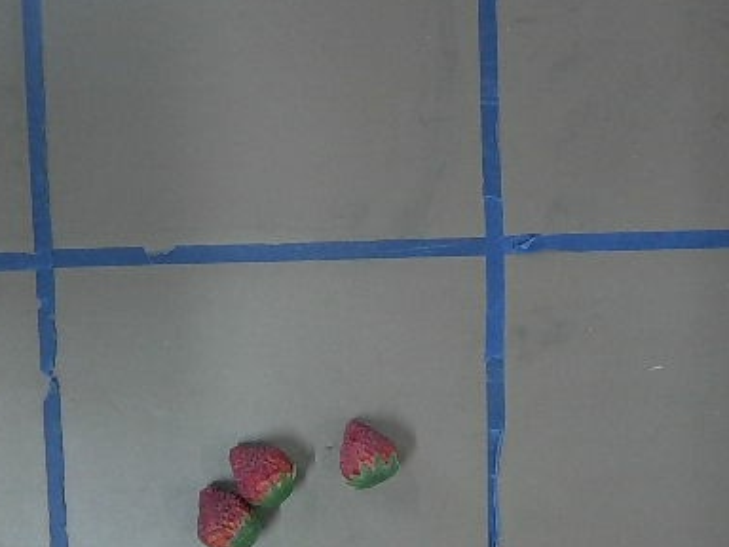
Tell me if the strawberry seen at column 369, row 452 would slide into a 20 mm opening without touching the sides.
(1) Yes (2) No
(2) No
